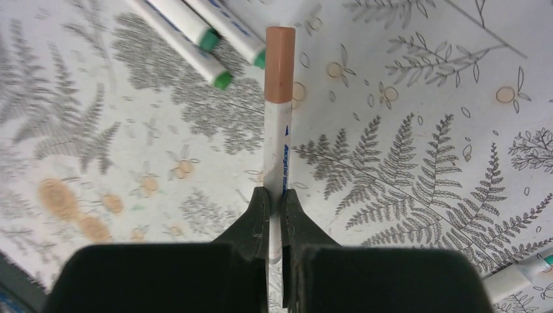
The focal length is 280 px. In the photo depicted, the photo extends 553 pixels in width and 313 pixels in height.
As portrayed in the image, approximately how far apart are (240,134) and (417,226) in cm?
12.7

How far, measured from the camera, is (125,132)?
8.00 inches

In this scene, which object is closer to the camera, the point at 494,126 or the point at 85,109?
the point at 494,126

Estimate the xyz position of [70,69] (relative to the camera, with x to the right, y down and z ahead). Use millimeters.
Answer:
(-147, -64, 196)

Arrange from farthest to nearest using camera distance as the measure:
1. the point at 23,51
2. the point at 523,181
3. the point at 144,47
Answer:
the point at 23,51 → the point at 144,47 → the point at 523,181

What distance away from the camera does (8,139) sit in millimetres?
231

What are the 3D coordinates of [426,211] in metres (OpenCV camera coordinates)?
(0.091, 0.032, 0.173)

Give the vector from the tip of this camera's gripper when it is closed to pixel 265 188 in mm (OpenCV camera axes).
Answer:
(-6, -4, -12)

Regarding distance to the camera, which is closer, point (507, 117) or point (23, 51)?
point (507, 117)

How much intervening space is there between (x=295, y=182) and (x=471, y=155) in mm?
103

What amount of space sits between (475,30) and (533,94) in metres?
0.044

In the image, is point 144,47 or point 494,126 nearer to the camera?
point 494,126

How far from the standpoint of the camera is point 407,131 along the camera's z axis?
0.160m

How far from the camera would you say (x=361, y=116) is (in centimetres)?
16.3

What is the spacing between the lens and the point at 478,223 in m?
0.168

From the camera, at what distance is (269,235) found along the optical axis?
0.278 ft

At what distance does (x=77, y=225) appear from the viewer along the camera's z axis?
0.247 metres

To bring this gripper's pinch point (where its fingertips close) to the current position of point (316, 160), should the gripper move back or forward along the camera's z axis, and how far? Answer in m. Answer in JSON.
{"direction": "forward", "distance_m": 0.028}

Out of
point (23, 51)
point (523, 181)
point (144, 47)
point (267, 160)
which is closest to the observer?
point (267, 160)

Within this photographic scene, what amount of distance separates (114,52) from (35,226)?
0.637ft

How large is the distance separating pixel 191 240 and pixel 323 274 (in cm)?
21.0

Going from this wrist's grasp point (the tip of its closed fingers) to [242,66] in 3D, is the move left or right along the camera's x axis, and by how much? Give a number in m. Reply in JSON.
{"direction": "left", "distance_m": 0.021}

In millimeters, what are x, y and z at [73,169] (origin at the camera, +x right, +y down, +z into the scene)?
(-167, 8, 227)

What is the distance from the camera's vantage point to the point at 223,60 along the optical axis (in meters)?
0.170

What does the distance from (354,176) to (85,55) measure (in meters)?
0.197

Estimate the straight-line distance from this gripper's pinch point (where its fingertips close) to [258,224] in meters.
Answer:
0.057

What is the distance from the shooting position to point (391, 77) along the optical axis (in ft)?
0.501
